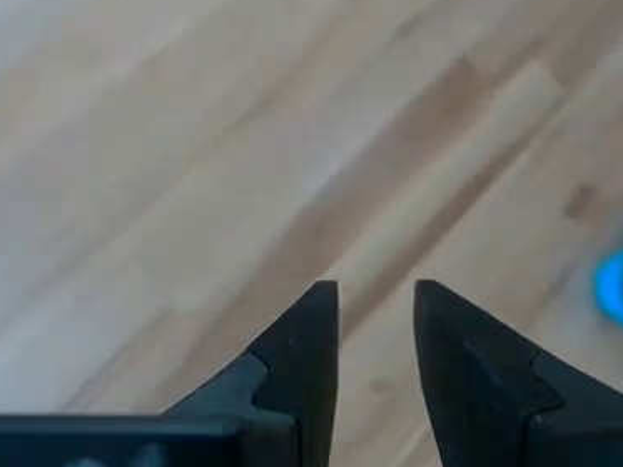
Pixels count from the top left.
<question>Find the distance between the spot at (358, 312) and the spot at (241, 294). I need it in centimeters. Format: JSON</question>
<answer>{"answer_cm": 8}</answer>
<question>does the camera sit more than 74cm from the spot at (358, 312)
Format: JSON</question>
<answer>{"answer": false}</answer>
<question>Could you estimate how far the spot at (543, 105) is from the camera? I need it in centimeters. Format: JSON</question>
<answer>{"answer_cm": 42}</answer>
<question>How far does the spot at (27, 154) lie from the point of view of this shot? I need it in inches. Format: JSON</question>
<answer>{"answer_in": 13}</answer>
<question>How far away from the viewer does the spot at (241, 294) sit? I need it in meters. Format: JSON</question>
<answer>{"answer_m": 0.35}</answer>
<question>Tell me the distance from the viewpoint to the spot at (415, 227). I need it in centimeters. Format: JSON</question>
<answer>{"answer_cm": 38}</answer>
